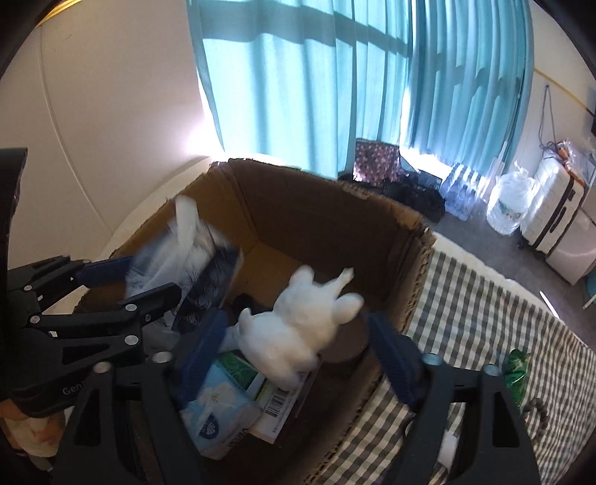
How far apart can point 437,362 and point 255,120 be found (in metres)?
0.80

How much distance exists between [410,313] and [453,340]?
175 millimetres

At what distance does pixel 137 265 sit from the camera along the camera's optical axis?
0.14 metres

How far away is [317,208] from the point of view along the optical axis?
20.3cm

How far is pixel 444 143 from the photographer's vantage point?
1.41m

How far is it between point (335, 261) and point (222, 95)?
0.57 meters

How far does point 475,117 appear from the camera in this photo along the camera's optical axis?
1072mm

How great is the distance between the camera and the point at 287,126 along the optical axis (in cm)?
76.4

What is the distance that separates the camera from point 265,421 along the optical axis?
0.11 meters

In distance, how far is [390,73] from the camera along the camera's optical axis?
1.05m

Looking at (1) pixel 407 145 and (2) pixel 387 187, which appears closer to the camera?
(2) pixel 387 187

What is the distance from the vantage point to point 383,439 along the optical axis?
16.2cm

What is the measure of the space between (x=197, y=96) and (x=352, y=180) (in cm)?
108.0

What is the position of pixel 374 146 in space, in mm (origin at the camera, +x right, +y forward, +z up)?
(482, 1301, 657)

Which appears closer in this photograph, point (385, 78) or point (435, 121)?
point (385, 78)

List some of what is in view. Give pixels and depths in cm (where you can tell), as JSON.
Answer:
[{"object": "checked cloth", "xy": [484, 317], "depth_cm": 21.7}, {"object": "green packet", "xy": [516, 369]}, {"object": "tissue pack", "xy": [220, 410], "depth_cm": 9.9}, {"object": "blurred white plush toy", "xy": [302, 325], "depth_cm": 12.4}, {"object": "dark round container", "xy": [346, 343]}]

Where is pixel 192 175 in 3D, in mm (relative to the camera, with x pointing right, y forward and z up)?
(-235, 450, 166)

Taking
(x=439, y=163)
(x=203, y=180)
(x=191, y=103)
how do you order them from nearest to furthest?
(x=203, y=180) < (x=191, y=103) < (x=439, y=163)
